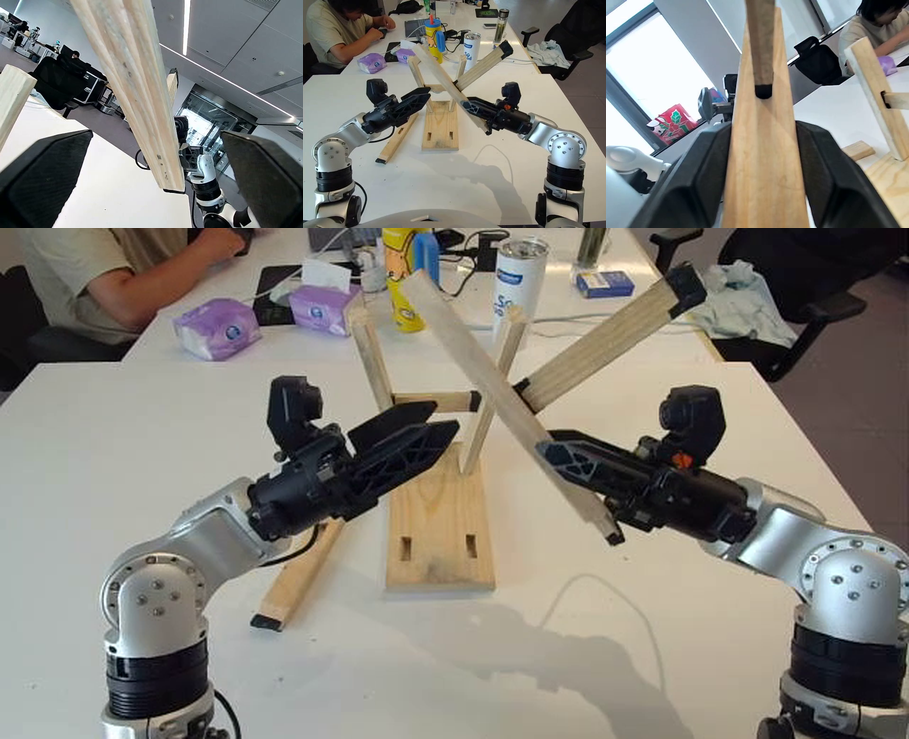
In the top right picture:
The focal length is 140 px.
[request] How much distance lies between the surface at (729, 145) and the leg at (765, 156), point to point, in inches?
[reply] 0.9
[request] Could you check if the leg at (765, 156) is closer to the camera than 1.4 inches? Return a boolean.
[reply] False
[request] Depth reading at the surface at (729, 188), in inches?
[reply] 2.9
